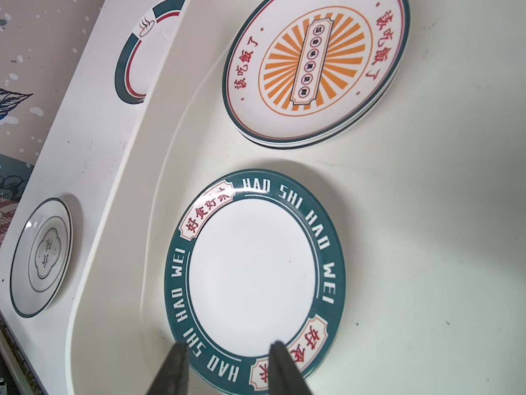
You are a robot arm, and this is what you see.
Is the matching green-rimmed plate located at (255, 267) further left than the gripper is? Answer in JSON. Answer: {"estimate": false}
